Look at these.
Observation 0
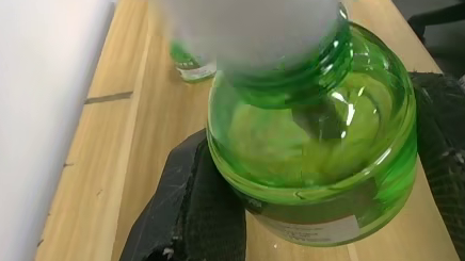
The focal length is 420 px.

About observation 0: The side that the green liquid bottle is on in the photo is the right.
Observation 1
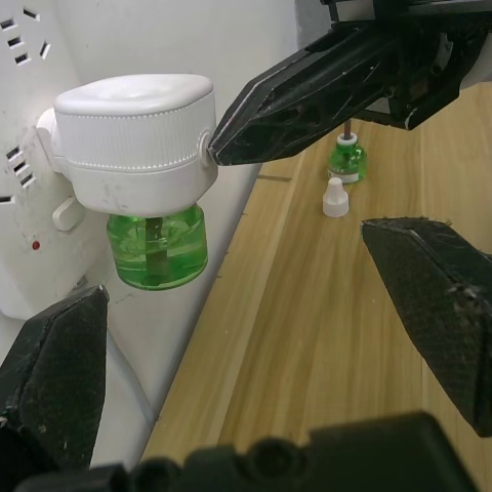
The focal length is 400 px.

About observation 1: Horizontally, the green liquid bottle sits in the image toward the left.
